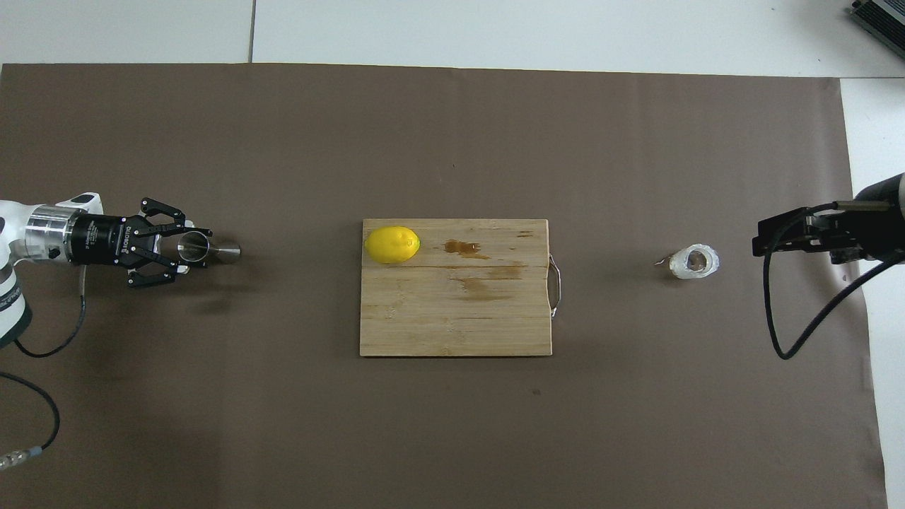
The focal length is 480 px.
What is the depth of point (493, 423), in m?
0.84
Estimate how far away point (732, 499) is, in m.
0.82
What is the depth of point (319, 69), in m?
0.93
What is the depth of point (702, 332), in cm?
86.2
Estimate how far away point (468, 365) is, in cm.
85.2
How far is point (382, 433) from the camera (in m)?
0.83
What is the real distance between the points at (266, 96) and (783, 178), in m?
0.98
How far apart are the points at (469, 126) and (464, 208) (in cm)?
16.0
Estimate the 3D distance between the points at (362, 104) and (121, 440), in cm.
72.3
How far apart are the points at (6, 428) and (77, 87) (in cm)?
62.7
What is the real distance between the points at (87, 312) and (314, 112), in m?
0.54
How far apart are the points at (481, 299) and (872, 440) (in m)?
0.72
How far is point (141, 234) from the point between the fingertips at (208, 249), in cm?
9.4
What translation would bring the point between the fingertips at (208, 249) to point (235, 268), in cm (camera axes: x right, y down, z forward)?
0.1, 3.3, 9.2
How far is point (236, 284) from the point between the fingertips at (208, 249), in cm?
10.9
